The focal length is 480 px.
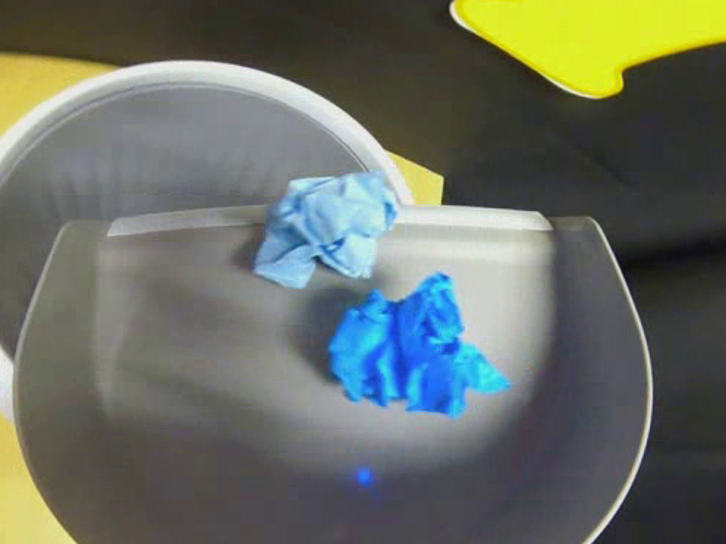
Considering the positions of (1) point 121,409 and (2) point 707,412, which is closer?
(1) point 121,409

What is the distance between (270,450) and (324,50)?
376mm

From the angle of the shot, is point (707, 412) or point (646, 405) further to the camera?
point (707, 412)

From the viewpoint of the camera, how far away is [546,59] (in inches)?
11.78

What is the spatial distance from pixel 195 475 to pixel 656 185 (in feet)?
1.582

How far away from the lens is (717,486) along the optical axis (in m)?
0.389

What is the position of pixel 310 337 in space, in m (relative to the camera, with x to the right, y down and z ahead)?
(-0.018, 0.026, 0.160)

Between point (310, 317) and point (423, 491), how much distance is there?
78mm

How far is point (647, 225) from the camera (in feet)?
1.557

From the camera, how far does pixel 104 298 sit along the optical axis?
0.535ft

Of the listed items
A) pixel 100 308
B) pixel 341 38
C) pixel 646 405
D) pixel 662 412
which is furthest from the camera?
pixel 662 412

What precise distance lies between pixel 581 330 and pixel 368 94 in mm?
361

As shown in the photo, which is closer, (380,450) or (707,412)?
(380,450)

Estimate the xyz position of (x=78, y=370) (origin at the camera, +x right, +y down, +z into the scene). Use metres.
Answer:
(-0.097, 0.033, 0.136)

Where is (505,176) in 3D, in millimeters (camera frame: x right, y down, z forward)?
(159, -128, 508)

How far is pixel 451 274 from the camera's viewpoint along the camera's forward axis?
0.558ft

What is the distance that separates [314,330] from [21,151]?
17.5 cm

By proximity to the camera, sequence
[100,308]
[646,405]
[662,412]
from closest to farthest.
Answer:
[646,405] → [100,308] → [662,412]

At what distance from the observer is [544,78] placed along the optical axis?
1.077 feet

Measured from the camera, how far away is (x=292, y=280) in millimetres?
165

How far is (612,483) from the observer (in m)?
0.107

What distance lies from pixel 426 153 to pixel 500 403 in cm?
42.8

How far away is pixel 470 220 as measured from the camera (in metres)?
0.175
